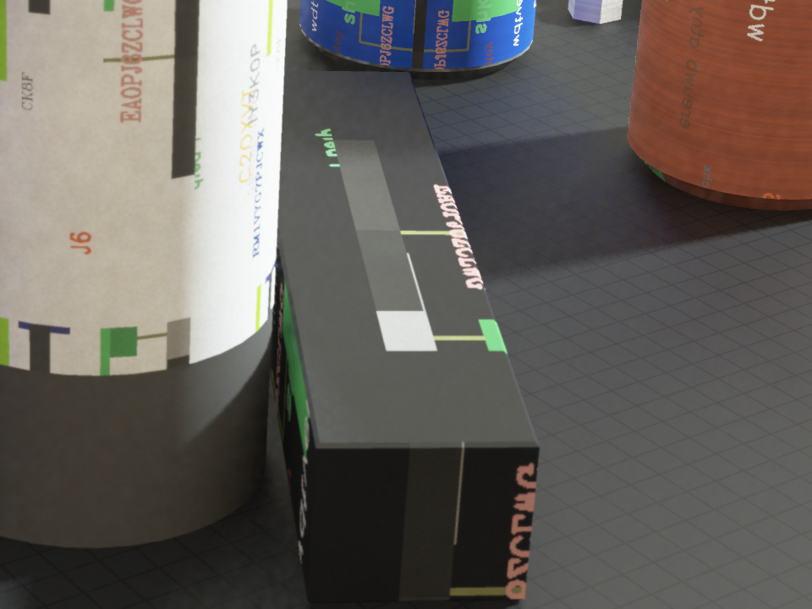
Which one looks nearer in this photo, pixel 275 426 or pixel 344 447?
pixel 344 447

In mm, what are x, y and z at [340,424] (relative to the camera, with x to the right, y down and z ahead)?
(-13, 23, 486)

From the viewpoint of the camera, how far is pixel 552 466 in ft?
1.806

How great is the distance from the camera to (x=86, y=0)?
0.456 m

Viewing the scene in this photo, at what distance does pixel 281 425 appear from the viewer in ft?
1.812

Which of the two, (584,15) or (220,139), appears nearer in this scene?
(220,139)

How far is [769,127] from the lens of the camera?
670mm

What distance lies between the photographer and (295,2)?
32.19 inches

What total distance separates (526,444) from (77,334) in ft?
0.297

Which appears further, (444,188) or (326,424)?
(444,188)

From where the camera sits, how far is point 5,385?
19.45 inches

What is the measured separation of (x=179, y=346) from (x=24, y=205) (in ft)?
0.143

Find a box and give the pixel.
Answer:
(390, 360)

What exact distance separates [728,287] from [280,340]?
141mm

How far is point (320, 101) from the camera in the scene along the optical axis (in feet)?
2.098

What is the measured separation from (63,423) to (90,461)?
1.0 centimetres

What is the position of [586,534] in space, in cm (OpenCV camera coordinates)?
(3.8, 4.9, 52.5)

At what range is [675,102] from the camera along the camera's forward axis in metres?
0.681
